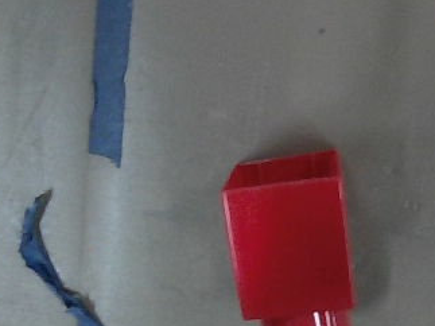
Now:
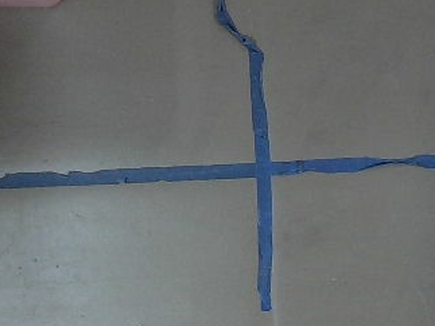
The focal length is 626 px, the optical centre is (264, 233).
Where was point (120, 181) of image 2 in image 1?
out of view
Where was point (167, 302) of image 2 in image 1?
out of view
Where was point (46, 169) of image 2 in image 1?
out of view
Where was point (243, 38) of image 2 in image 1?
[69, 295]
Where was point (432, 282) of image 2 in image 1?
out of view
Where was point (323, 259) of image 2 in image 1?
out of view
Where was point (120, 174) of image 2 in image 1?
out of view
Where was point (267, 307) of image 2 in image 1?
out of view
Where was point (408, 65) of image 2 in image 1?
out of view
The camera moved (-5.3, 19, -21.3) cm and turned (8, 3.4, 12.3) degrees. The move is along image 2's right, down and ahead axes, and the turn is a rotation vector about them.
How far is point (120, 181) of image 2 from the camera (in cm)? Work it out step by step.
In image 1: out of view, so can't triangulate
Depth by eye ≈ 42.8 cm
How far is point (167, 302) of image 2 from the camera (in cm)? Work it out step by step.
In image 1: out of view, so can't triangulate
Depth by eye ≈ 44.8 cm
